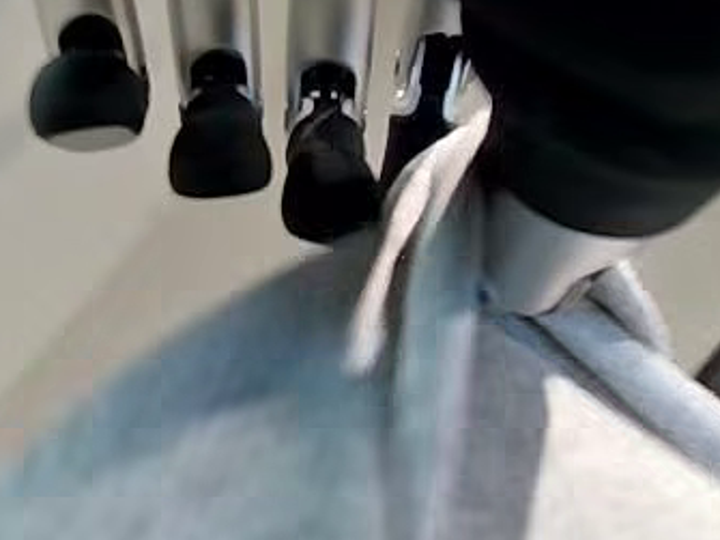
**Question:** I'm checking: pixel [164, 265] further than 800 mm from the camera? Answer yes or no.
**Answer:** no

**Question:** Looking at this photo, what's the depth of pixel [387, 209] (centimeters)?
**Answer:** 11.0 cm

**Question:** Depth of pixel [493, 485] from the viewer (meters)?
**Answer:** 0.100 m

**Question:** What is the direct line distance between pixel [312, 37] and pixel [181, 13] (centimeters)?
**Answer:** 2.5 cm

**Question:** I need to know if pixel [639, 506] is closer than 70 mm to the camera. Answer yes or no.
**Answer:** no

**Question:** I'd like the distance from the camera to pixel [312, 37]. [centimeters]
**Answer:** 12.6 cm

